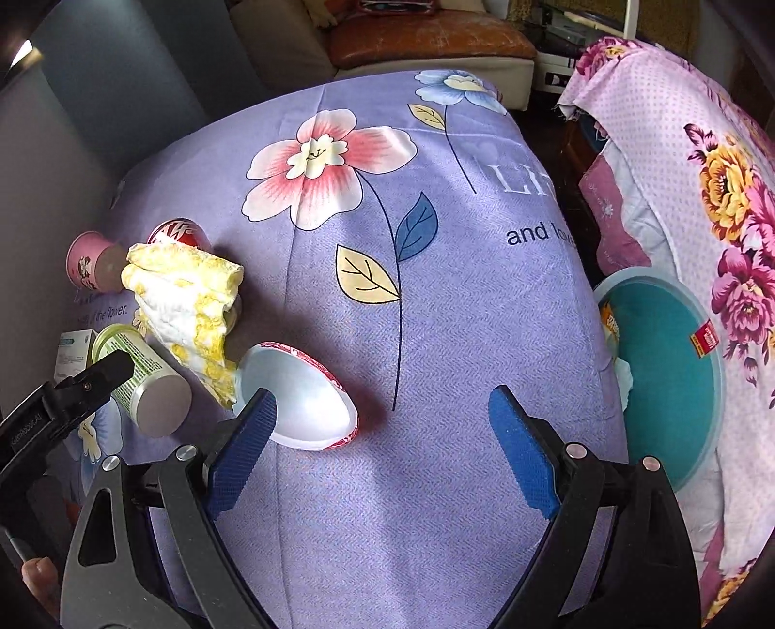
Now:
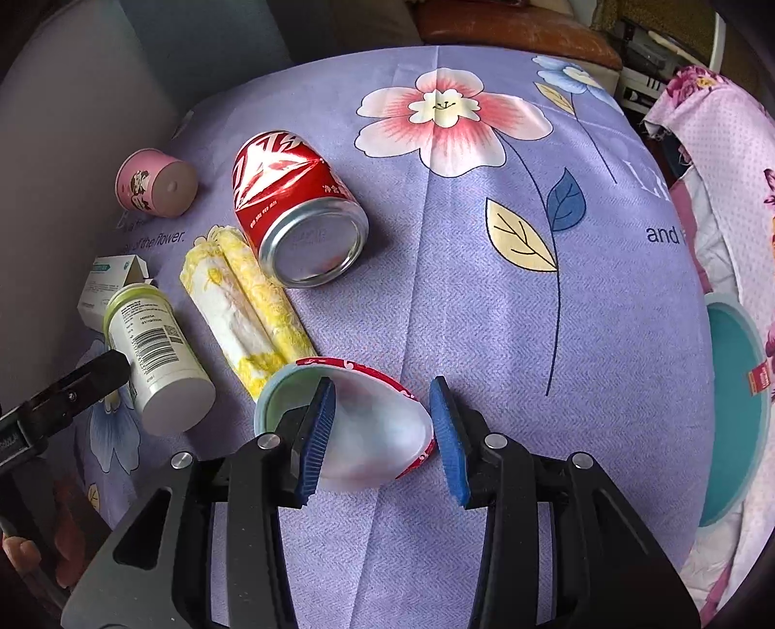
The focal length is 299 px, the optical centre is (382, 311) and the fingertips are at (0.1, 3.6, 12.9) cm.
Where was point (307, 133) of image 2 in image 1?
[208, 203]
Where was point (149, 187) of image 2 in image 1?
[92, 271]
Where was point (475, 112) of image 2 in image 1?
[341, 155]
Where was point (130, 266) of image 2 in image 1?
[89, 339]
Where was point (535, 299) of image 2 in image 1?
[377, 329]
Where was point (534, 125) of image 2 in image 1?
[397, 154]
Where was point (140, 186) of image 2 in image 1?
[85, 271]
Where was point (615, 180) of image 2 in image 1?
[475, 191]
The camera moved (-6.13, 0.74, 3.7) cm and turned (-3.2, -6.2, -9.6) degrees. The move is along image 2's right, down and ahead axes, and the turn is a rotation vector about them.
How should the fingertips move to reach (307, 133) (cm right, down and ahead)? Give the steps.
In image 1: (208, 203)
Lens distortion: too large to triangulate
Depth by eye ≈ 22.6 cm
Right of the camera ≈ -6.7 cm
Down from the camera ≈ -15.9 cm
From the fingertips = (right, down, depth) - fingertips = (-6.7, -15.9, 22.6) - (0.1, 3.6, 12.9) = (-6.8, -19.5, 9.7) cm
Between the fingers? no
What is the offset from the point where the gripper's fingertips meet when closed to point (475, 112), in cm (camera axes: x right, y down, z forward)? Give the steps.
In image 1: (341, 155)
Lens distortion: too large to triangulate
Depth by eye ≈ 19.6 cm
Right of the camera ≈ 7.6 cm
Down from the camera ≈ -16.4 cm
From the fingertips = (right, down, depth) - fingertips = (7.6, -16.4, 19.6) - (0.1, 3.6, 12.9) = (7.5, -20.0, 6.7) cm
Between the fingers? no
